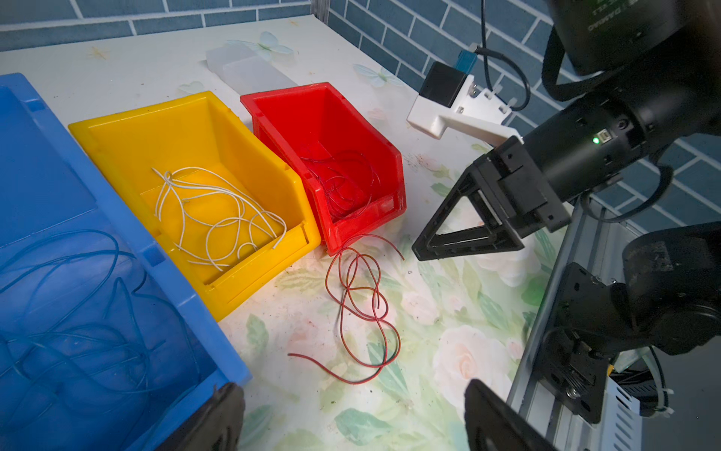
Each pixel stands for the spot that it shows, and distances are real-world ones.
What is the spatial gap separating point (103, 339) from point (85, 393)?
0.03 m

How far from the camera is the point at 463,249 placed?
0.21 meters

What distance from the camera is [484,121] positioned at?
0.599 feet

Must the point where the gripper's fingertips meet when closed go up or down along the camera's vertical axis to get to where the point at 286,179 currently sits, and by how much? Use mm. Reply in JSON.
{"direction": "up", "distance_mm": 102}

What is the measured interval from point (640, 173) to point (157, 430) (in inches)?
27.02

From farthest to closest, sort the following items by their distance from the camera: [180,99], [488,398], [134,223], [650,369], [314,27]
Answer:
[314,27] > [650,369] > [180,99] > [134,223] > [488,398]

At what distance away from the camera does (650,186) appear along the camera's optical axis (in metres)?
0.42

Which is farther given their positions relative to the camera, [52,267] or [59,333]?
[52,267]

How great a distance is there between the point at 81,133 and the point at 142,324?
146mm

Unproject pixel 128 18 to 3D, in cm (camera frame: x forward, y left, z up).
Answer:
(40.8, 35.9, 33.7)

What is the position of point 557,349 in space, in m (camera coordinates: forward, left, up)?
(0.284, -0.231, -0.113)

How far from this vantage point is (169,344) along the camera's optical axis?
0.20 metres

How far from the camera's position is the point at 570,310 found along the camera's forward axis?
30.7cm

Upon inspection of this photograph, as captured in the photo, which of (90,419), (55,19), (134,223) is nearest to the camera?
(134,223)

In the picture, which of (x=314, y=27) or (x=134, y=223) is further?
(x=314, y=27)

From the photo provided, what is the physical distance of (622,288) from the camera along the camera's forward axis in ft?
0.89

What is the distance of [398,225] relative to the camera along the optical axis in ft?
1.08

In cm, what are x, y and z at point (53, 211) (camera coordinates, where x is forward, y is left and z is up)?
(21.9, 25.9, 2.5)

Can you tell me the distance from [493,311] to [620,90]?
22.1 cm

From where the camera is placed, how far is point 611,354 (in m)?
0.29

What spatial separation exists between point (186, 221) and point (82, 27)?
386 mm

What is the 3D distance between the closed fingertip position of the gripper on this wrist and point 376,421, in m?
0.15

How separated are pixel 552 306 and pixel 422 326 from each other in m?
0.20

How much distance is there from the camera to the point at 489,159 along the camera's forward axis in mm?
170

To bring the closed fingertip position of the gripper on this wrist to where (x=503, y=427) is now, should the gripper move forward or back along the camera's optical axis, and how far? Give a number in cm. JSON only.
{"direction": "back", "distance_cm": 2.0}

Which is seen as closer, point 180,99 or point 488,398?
point 488,398

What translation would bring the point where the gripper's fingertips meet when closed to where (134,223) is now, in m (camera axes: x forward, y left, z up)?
(0.041, 0.117, 0.060)
